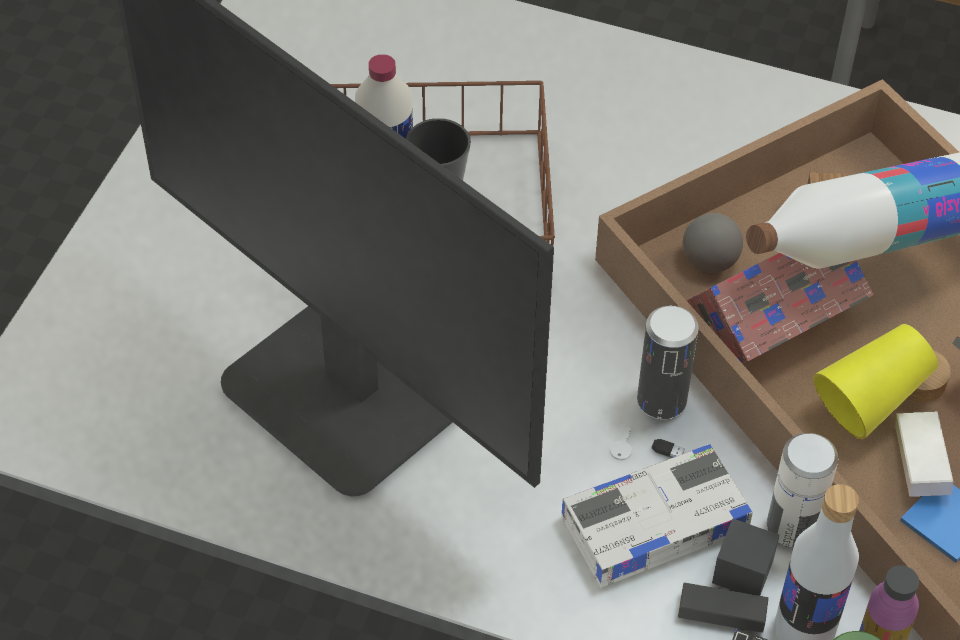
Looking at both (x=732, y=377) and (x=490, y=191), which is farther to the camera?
(x=490, y=191)

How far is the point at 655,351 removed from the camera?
1.954 metres

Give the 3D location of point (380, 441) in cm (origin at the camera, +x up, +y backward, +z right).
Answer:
(-12.6, -201.0, -10.3)

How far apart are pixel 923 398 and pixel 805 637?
33.9 cm

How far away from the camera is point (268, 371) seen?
2064 millimetres

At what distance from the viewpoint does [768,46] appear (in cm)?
342.3

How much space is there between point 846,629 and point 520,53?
85.6 cm

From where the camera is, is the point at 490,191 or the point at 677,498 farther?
the point at 490,191

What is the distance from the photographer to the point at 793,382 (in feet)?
6.790

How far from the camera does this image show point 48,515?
9.217 ft

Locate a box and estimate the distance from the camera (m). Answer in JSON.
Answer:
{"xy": [654, 515], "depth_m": 1.927}

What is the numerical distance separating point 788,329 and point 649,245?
0.733 feet

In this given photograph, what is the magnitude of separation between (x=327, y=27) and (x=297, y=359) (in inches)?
20.63

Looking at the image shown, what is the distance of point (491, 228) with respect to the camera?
1603 mm

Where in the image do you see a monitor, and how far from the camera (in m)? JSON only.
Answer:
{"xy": [345, 254], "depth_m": 1.833}

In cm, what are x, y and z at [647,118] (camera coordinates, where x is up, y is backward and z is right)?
(24.1, -231.3, 20.0)

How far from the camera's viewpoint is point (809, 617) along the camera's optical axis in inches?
71.57

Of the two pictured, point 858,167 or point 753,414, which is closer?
point 753,414

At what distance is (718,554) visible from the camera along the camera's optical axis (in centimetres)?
188.4
